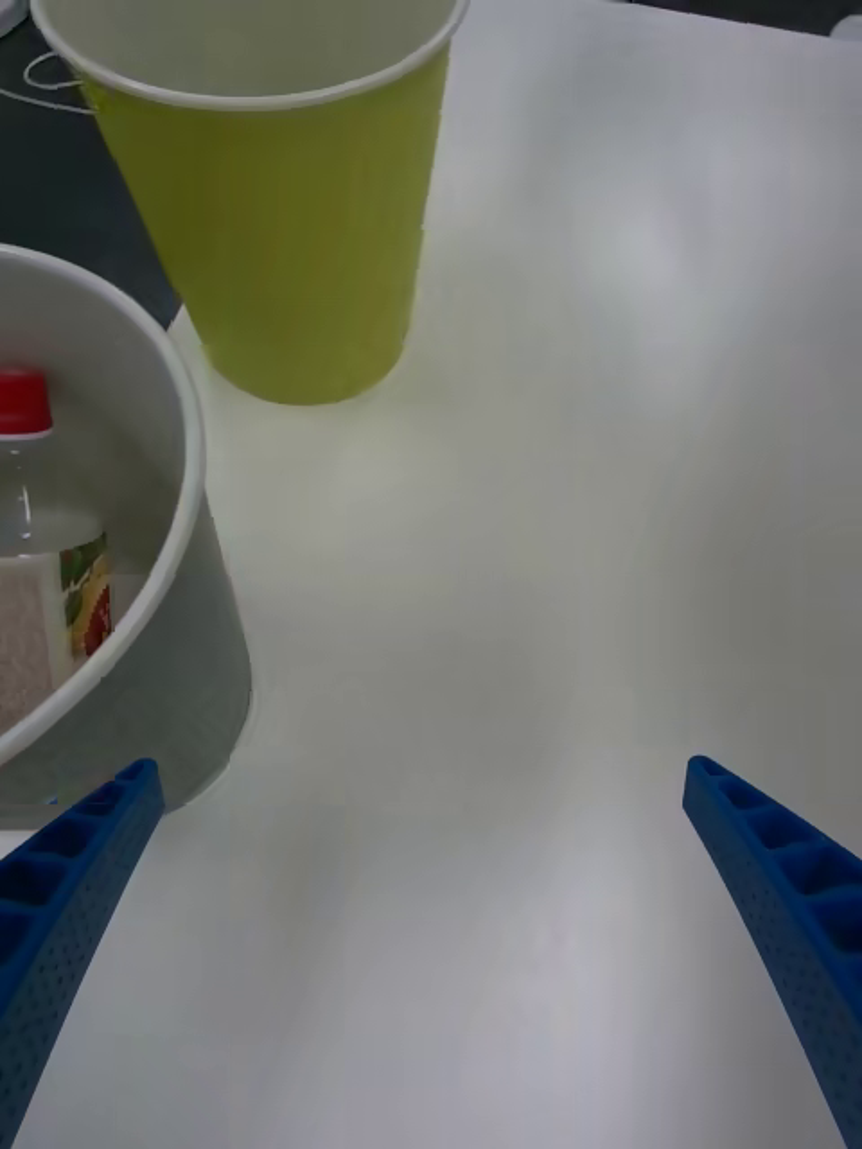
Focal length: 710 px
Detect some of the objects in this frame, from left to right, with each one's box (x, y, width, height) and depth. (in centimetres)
1. bottle with red cap: [0, 366, 111, 368], 30.1 cm
2. gray bucket: [0, 246, 251, 580], 24.9 cm
3. yellow-green bucket: [32, 0, 437, 404], 32.4 cm

